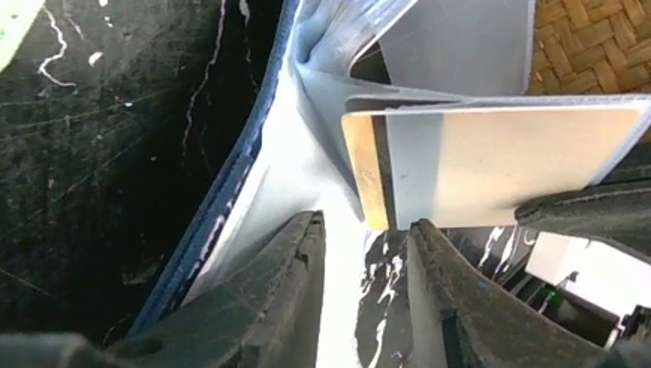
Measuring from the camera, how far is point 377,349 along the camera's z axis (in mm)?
266

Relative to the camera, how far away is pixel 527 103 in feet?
0.363

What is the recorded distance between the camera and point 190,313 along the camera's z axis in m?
0.091

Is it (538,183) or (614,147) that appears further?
(538,183)

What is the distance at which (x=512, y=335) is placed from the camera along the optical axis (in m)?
0.078

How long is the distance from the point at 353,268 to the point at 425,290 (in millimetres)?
93

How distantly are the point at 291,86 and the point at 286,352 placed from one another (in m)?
0.049

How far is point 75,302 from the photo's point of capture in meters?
0.123

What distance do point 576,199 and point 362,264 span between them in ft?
0.265

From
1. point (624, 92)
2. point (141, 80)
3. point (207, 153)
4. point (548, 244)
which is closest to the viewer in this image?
point (141, 80)

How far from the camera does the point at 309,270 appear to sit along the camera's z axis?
12.6cm

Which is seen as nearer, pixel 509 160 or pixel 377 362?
pixel 509 160

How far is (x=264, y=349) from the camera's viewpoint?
7.9cm

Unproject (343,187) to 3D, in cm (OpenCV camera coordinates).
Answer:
(0.5, 0.1, 15.6)

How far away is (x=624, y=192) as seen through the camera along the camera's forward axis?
151 millimetres

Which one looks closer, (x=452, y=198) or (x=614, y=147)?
(x=614, y=147)

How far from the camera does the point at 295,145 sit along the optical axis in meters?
0.132

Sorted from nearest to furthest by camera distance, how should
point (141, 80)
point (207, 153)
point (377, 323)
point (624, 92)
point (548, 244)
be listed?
point (141, 80) → point (207, 153) → point (624, 92) → point (377, 323) → point (548, 244)

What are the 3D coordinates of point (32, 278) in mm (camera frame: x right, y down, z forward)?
(-49, 16, 113)

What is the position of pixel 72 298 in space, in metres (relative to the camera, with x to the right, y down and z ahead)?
(-0.046, 0.021, 0.122)

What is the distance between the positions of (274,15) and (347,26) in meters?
0.022

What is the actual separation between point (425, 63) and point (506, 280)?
0.294 meters

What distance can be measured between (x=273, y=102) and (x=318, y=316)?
5.5 cm
